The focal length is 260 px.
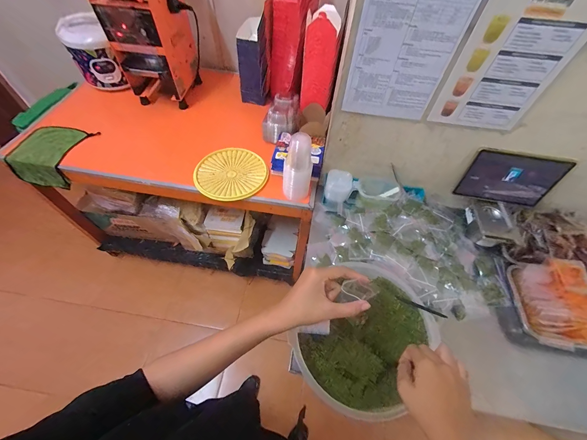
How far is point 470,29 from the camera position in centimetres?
50.7

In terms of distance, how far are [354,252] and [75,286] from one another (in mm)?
1704

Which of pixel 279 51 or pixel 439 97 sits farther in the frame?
pixel 279 51

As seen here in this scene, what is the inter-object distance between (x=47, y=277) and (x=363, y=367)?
1.93 m

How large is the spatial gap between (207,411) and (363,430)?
3.110 ft

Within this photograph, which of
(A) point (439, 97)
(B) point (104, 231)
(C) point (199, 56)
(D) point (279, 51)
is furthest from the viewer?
(B) point (104, 231)

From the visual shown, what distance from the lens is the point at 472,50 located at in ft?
1.75

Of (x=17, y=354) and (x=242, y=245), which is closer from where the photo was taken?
(x=242, y=245)

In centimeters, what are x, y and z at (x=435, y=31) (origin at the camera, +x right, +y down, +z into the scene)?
(29.0, -38.4, 51.9)

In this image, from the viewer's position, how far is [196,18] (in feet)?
3.34

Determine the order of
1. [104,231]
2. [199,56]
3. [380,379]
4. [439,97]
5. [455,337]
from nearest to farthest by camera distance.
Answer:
1. [380,379]
2. [439,97]
3. [455,337]
4. [199,56]
5. [104,231]

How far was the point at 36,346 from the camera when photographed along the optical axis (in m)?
1.52

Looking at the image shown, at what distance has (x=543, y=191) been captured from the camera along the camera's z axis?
0.77 meters

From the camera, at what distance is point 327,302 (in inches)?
13.95

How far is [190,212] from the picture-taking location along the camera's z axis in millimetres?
1164

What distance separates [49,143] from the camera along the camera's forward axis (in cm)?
102.7

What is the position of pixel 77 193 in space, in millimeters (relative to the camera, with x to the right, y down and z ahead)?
(-1039, -130, 1231)

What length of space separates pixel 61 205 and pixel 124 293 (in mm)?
640

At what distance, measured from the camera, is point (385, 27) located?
0.53 m

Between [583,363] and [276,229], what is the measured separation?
1177 millimetres

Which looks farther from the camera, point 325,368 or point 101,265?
point 101,265

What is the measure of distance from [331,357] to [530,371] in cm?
64.2

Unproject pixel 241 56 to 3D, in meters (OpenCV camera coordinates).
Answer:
(-0.207, -0.660, 1.029)
